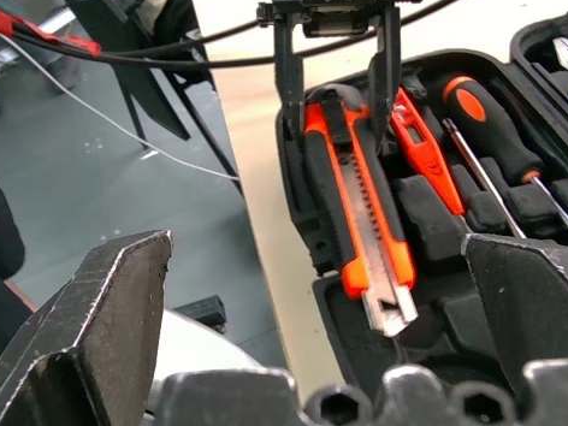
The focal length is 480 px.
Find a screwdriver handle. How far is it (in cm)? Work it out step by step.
Position in the image: (475, 111)
Edges: (473, 145), (508, 116)
Size in the image = √((508 - 473)² + (145 - 116)²) = 45 px
Real size ≈ 2.4 cm
Depth = focal length × real size / size in the image = 480 × 2.4 / 45 = 25.6 cm
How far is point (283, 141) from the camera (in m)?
0.271
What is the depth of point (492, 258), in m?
0.092
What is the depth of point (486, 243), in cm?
9.4
